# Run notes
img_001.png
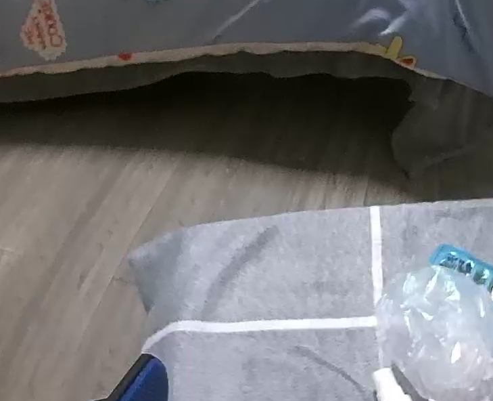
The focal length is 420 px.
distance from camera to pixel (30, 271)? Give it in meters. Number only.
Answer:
0.677
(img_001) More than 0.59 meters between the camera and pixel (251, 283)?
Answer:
No
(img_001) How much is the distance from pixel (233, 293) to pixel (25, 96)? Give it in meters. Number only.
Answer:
1.030
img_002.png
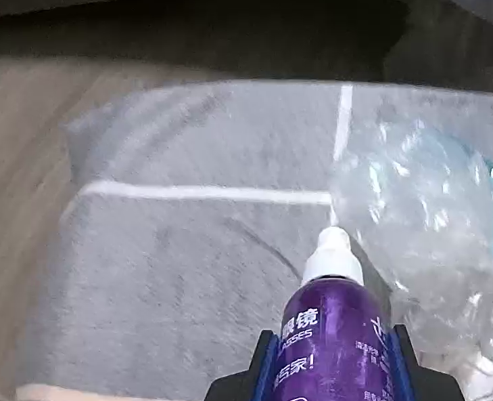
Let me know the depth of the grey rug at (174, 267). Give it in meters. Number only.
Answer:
0.205
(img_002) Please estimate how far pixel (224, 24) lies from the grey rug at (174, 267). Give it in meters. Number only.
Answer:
0.739
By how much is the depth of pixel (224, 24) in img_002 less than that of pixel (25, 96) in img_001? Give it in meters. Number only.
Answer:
0.208
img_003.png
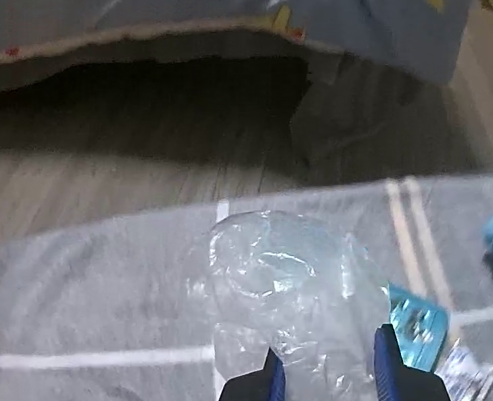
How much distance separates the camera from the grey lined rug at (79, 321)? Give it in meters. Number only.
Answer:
0.230
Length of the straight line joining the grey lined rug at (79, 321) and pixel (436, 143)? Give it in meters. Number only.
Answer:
0.640
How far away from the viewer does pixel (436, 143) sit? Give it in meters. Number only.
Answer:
0.670
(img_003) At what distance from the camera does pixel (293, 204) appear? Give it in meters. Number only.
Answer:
0.274
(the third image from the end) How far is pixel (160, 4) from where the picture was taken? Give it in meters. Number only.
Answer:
0.679
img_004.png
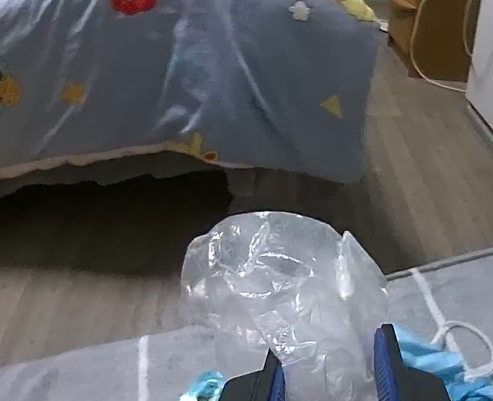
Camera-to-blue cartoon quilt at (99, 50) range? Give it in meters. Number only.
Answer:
0.574
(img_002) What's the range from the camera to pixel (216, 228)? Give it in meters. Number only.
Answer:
0.217
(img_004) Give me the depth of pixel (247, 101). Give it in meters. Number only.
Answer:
0.557
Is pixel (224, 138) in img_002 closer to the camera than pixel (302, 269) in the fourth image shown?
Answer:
No
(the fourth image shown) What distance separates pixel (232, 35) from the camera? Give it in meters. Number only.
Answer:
0.534
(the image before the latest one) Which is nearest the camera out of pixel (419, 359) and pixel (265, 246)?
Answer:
pixel (265, 246)
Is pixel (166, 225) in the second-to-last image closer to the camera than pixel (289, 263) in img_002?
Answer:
No
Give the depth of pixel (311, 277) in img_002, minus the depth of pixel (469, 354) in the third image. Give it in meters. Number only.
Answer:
-0.048
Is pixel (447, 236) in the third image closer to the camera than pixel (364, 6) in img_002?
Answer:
Yes
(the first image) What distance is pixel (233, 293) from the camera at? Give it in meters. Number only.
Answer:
0.301
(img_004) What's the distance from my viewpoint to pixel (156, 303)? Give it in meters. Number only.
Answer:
0.662
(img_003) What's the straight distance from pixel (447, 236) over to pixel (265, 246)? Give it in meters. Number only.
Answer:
0.159
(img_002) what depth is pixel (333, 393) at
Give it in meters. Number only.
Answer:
0.084
